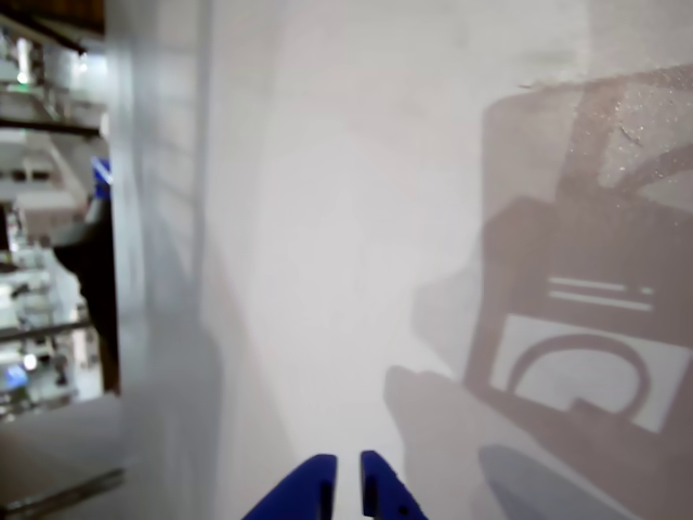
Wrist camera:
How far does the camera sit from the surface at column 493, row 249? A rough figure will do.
Depth: 9 cm.
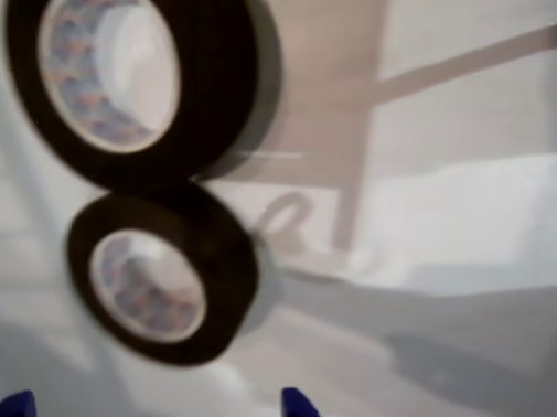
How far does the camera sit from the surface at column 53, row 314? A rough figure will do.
Depth: 19 cm.
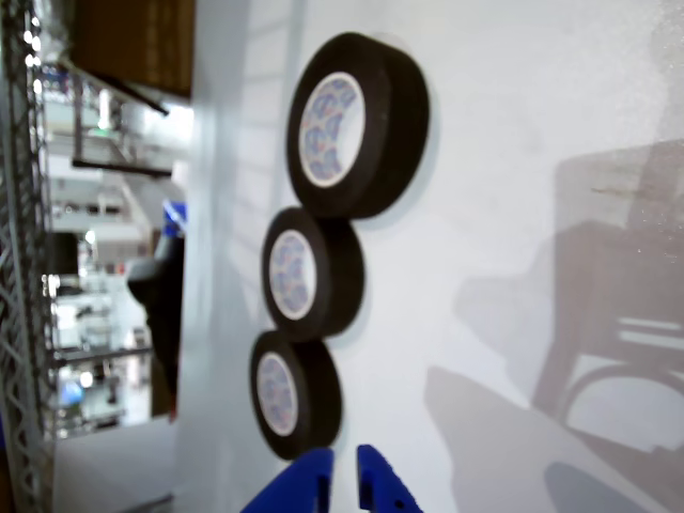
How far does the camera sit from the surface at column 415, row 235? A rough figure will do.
Depth: 14 cm.
